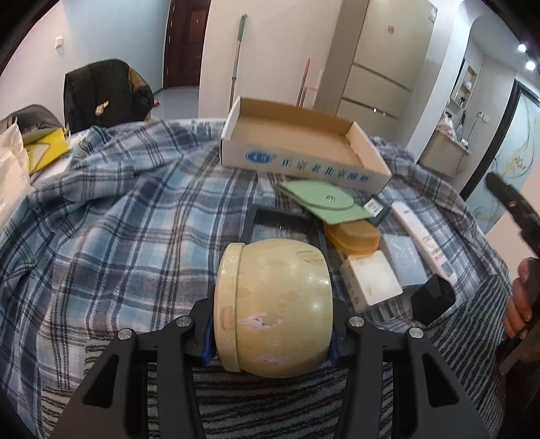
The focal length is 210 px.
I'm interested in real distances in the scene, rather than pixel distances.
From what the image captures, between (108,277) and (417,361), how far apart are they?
20.2 centimetres

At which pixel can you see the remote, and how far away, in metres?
(422, 236), 0.218 metres

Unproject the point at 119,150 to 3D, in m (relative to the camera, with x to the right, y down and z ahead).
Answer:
(-0.202, -0.105, 0.212)

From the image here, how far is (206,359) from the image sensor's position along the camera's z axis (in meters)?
0.064

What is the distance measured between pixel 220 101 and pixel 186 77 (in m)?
2.776

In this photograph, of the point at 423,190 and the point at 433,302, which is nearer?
the point at 433,302

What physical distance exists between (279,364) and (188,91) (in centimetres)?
417.7

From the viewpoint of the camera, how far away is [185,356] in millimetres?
60

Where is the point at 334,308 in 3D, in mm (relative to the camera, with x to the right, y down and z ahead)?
(31, 38, 90)

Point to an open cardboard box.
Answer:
(297, 149)

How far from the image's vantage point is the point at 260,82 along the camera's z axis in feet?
4.299

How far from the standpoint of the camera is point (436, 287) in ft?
0.444

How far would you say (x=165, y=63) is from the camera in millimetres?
2667

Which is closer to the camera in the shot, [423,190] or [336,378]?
[336,378]

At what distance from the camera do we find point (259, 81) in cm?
130.3

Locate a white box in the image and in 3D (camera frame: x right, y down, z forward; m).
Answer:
(370, 282), at (0.083, 0.045, 0.153)

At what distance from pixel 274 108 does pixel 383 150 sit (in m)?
0.263

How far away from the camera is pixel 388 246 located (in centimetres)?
18.8

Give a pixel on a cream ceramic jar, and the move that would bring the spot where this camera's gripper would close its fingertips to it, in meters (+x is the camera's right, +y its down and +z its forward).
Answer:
[273,304], offset (0.002, -0.007, -0.060)

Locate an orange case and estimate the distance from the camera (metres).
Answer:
(353,236), 0.164 metres

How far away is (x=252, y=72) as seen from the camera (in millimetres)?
1237

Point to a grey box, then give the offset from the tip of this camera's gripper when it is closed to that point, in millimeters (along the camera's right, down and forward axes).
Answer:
(403,263), offset (135, 1, 45)

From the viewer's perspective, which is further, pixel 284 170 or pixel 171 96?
pixel 171 96
